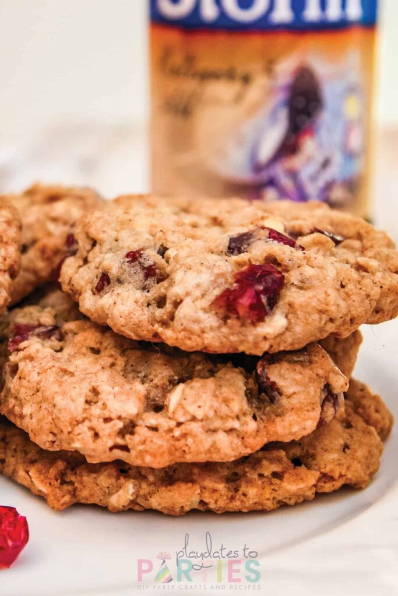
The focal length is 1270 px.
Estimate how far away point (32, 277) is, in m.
0.28
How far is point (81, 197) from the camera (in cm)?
30.8
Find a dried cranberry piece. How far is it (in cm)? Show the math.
Position in the image: (254, 234)
Endpoints: (228, 243), (302, 246)
Span in pixels = sqrt((302 - 228)**2 + (246 - 243)**2) = 74 px
Real span ~ 1.5 cm
Depth = focal length * real span / span in pixels = 1270 * 1.5 / 74 = 25.7 cm
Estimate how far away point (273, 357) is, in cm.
24.5
